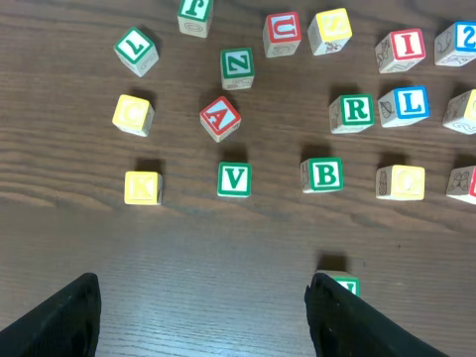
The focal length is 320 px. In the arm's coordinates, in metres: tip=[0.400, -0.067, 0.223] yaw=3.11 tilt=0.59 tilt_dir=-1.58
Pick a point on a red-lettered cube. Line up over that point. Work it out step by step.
Red-lettered cube: at (221, 119)
Where the gripper would land: (203, 242)
Error right in the picture: about 0.016 m
Error up in the picture: about 0.117 m
Picture right, in the arm's axes = (cos(yaw), sin(yaw)) = (cos(3.11), sin(3.11)) = (-1.000, 0.032)
Picture up, in the arm's axes = (-sin(yaw), cos(yaw)) = (-0.032, -1.000)
Move = error right * picture right + error up * picture up = 0.016 * (-1.000, 0.032) + 0.117 * (-0.032, -1.000) = (-0.020, -0.116) m
New position = tip + move = (0.400, -0.067) + (-0.020, -0.116) = (0.380, -0.183) m
Length of the move = sqrt((-0.020)^2 + (-0.116)^2) = 0.118 m
Lined up to begin with (within 0.02 m)? 0.118 >= 0.02, so no
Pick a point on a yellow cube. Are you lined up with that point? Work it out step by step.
Yellow cube: at (144, 182)
Where the gripper would land: (203, 242)
Error right in the picture: about -0.055 m
Error up in the picture: about 0.056 m
Picture right, in the arm's axes = (cos(yaw), sin(yaw)) = (cos(3.11), sin(3.11)) = (-1.000, 0.032)
Picture up, in the arm's axes = (-sin(yaw), cos(yaw)) = (-0.032, -1.000)
Move = error right * picture right + error up * picture up = -0.055 * (-1.000, 0.032) + 0.056 * (-0.032, -1.000) = (0.053, -0.058) m
New position = tip + move = (0.400, -0.067) + (0.053, -0.058) = (0.453, -0.125) m
Length of the move = sqrt(0.053^2 + (-0.058)^2) = 0.079 m
Lined up (within 0.02 m)? 0.079 >= 0.02, so no
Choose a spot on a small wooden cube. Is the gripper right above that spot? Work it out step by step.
Small wooden cube: at (472, 114)
Where the gripper would land: (203, 242)
Error right in the picture: about 0.248 m
Error up in the picture: about 0.120 m
Picture right, in the arm's axes = (cos(yaw), sin(yaw)) = (cos(3.11), sin(3.11)) = (-1.000, 0.032)
Picture up, in the arm's axes = (-sin(yaw), cos(yaw)) = (-0.032, -1.000)
Move = error right * picture right + error up * picture up = 0.248 * (-1.000, 0.032) + 0.120 * (-0.032, -1.000) = (-0.252, -0.112) m
New position = tip + move = (0.400, -0.067) + (-0.252, -0.112) = (0.148, -0.179) m
Length of the move = sqrt((-0.252)^2 + (-0.112)^2) = 0.276 m
Lined up (within 0.02 m)? 0.276 >= 0.02, so no
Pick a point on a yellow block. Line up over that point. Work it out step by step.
Yellow block: at (333, 24)
Where the gripper would land: (203, 242)
Error right in the picture: about 0.124 m
Error up in the picture: about 0.210 m
Picture right, in the arm's axes = (cos(yaw), sin(yaw)) = (cos(3.11), sin(3.11)) = (-1.000, 0.032)
Picture up, in the arm's axes = (-sin(yaw), cos(yaw)) = (-0.032, -1.000)
Move = error right * picture right + error up * picture up = 0.124 * (-1.000, 0.032) + 0.210 * (-0.032, -1.000) = (-0.131, -0.206) m
New position = tip + move = (0.400, -0.067) + (-0.131, -0.206) = (0.269, -0.273) m
Length of the move = sqrt((-0.131)^2 + (-0.206)^2) = 0.244 m
Lined up to begin with (within 0.02 m)? 0.244 >= 0.02, so no
